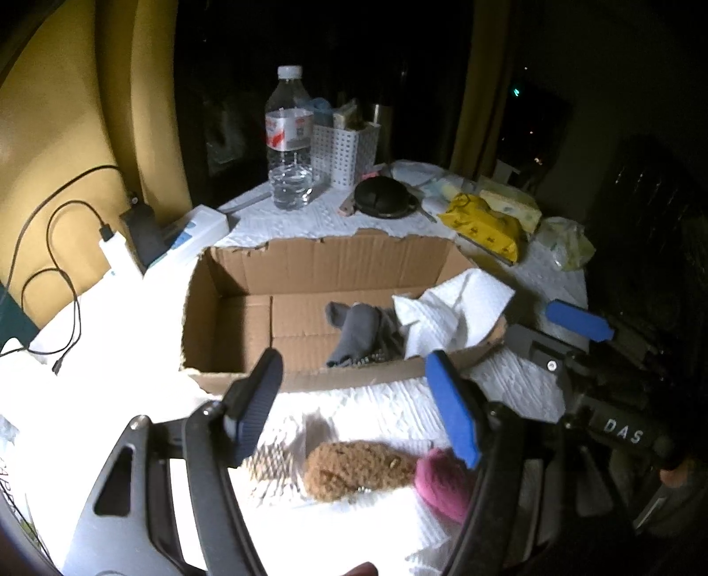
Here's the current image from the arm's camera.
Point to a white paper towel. (447, 314)
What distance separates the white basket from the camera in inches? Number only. 16.6
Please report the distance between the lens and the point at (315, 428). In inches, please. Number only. 7.8
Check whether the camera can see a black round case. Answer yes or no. Yes
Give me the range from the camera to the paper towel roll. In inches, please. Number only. No paper towel roll visible
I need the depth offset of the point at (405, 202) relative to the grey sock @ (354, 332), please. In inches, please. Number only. 8.4
